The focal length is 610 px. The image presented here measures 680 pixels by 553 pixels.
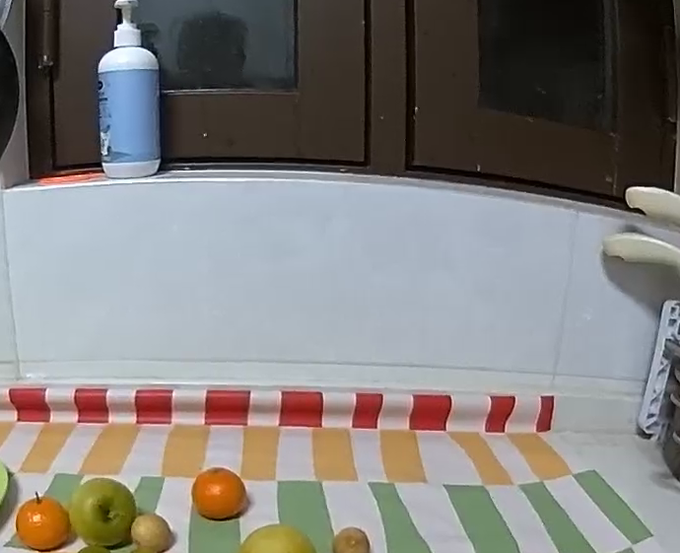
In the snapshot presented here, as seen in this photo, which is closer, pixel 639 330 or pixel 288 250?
pixel 288 250

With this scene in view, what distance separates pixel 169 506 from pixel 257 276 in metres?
0.24

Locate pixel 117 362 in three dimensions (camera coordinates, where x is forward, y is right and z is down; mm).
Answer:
(590, -227, 84)

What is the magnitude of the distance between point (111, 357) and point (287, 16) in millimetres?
415

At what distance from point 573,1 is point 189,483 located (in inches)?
27.14

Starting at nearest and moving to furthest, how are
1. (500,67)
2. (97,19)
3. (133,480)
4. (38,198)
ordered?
(133,480) < (38,198) < (97,19) < (500,67)

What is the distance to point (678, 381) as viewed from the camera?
576 mm

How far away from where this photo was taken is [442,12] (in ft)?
2.07

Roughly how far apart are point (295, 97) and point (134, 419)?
37.9cm

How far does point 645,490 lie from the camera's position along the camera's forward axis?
1.748 ft

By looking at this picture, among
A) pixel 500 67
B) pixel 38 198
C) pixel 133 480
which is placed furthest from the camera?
pixel 500 67

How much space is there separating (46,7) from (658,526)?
78.9 centimetres

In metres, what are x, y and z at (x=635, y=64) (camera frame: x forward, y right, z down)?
(0.670, 0.373, -0.286)

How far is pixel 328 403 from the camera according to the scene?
0.60 m

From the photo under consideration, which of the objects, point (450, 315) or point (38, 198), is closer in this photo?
point (38, 198)

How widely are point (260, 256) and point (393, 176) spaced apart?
17.8 centimetres

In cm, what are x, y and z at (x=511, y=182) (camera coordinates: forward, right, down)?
(67.8, 19.7, -11.4)

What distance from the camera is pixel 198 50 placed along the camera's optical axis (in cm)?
62.1

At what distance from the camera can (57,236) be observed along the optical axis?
0.56 metres

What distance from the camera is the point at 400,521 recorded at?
0.44 m

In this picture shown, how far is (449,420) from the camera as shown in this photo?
617mm

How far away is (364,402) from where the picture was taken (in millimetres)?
602
